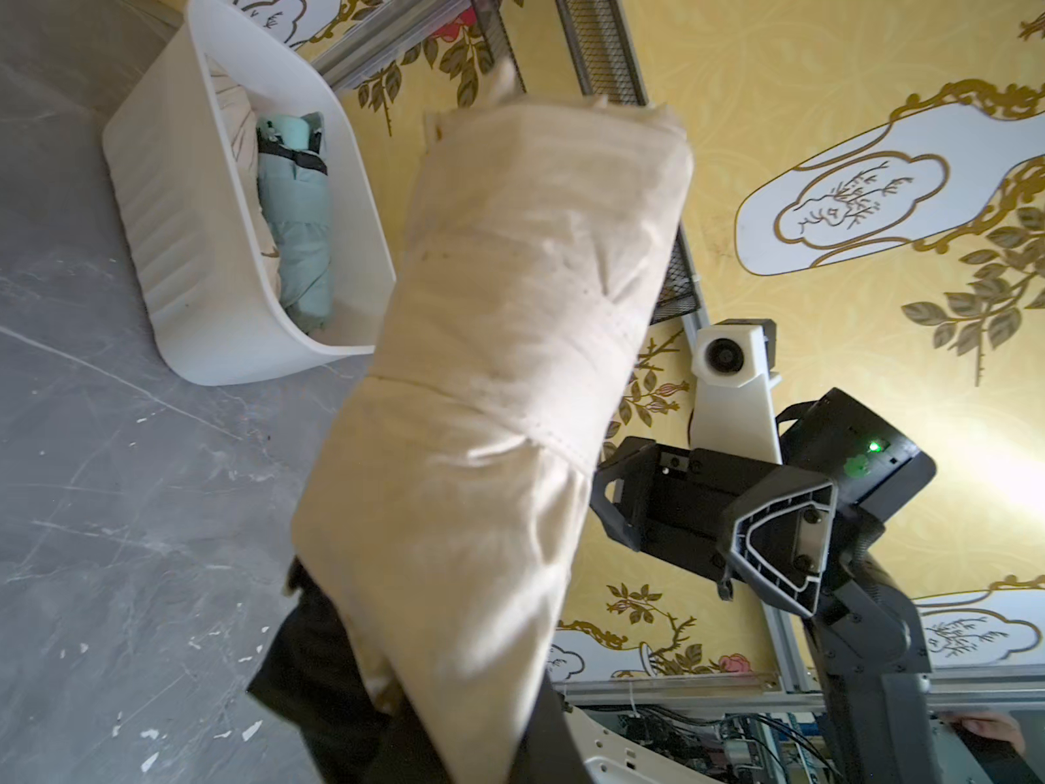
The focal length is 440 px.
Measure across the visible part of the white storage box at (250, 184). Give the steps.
True span ≈ 19.8 cm
Edge pixels: (123, 221), (359, 154)
Span in the image = √((359 − 123)² + (221 − 154)²) = 245 px
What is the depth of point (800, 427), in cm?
30.0
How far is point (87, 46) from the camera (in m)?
0.349
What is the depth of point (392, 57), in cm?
62.3
